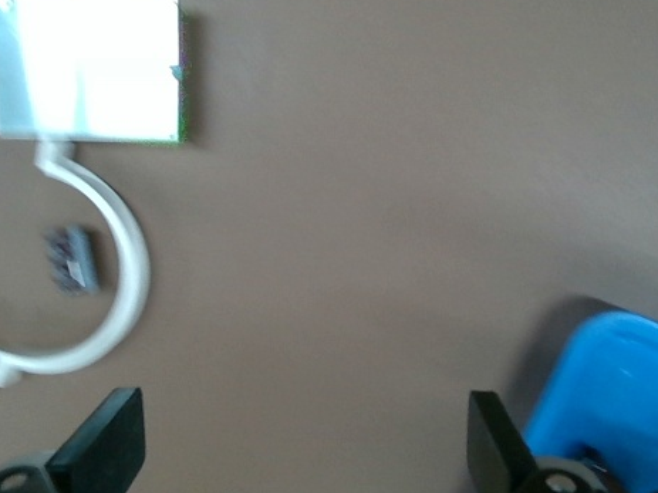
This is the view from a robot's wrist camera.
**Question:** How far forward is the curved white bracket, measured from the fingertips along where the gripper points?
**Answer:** Looking down the gripper's axis, the fingertips are behind the curved white bracket by 10.0in.

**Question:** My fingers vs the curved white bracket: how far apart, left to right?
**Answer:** The left/right displacement of the curved white bracket relative to the tool tip is 9.9in to the left.

